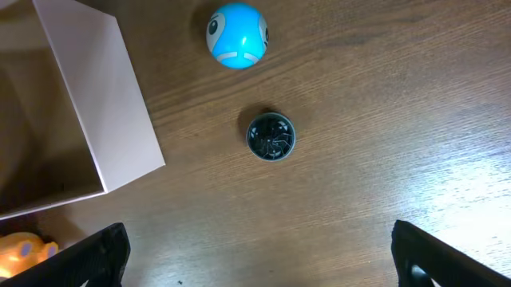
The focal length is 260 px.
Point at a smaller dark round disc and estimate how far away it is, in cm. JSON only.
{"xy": [270, 132], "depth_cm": 27.4}
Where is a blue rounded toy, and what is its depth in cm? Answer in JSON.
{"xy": [236, 33], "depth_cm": 22.8}
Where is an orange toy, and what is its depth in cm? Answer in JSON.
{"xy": [25, 251], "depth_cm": 35.5}
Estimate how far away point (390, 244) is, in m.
0.295
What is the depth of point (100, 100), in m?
0.249
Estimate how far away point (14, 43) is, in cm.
34.0
